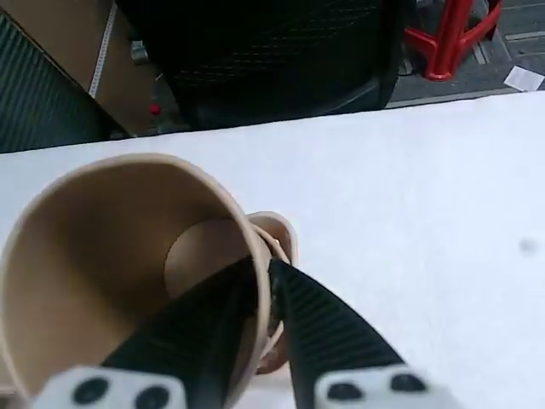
distance from camera to the black chair at pixel (256,50) (inches)? 23.5 inches
The black chair at pixel (256,50) from the spot at pixel (82,14), distance (inches)? 32.3 inches
Is the camera more than 30 inches away from the spot at pixel (82,14)? Yes
Please report the distance between the lens and the spot at pixel (390,338). In inches, please. 11.9 inches
Estimate the distance between the camera and the spot at pixel (38,217). In inches, please. 4.9 inches
